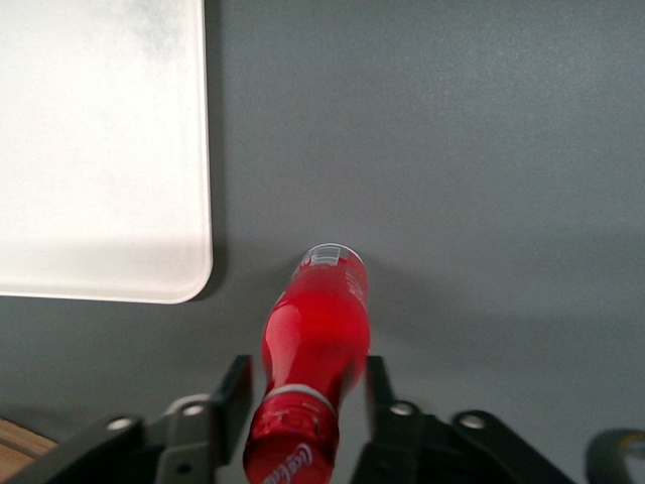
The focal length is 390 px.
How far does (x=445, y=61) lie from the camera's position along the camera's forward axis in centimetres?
25.6

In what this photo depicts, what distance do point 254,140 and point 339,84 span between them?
70 mm

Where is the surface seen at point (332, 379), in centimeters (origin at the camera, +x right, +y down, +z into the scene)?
(0.2, 4.9, 14.0)

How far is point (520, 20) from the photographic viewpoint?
24.9 cm

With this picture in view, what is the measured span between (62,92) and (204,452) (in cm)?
29.1

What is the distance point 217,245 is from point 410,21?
205 mm

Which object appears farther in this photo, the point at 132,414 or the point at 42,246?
the point at 132,414

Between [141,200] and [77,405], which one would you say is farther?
[77,405]

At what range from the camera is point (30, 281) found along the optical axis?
30.4 cm

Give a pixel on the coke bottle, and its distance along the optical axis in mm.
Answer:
[314, 348], 150 mm

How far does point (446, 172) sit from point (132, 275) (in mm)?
247

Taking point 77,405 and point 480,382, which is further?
point 77,405

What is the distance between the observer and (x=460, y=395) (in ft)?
1.00

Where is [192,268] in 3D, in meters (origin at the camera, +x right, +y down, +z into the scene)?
(-0.102, 0.020, 0.294)

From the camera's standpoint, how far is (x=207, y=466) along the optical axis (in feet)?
0.27

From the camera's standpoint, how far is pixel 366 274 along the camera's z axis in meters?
0.29

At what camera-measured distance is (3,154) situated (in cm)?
28.4

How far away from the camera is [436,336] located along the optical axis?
0.971 ft
